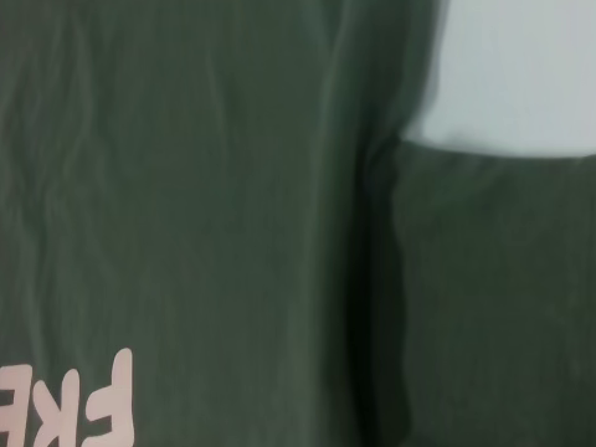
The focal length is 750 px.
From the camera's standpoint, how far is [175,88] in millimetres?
372

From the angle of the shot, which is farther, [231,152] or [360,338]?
[231,152]

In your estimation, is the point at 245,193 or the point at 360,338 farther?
the point at 245,193

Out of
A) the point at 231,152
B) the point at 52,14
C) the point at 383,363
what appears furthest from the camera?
the point at 52,14

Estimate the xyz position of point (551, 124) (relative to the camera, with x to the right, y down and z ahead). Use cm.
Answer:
(8.2, -3.2, 23.9)

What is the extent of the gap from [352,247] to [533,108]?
0.078 m

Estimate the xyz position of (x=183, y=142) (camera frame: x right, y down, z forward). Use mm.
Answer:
(-54, -39, 356)

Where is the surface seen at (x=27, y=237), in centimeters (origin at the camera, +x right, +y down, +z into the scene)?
(-14.6, 0.8, 41.7)

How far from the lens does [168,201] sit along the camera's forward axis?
0.350m

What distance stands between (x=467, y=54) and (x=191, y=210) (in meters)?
0.141

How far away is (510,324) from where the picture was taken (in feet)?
0.748

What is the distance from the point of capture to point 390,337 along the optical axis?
25.0 cm

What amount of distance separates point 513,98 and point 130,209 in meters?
0.195

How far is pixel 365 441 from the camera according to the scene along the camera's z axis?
0.247 meters

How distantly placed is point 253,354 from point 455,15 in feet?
0.483

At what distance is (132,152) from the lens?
0.379 metres

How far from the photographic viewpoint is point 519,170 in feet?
0.791

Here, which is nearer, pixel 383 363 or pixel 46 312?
pixel 383 363

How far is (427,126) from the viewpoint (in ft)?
0.885

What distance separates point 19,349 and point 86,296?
5.3 centimetres

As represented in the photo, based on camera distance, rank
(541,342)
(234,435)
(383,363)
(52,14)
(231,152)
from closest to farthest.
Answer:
1. (541,342)
2. (383,363)
3. (234,435)
4. (231,152)
5. (52,14)

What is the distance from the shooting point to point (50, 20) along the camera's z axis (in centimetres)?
47.6
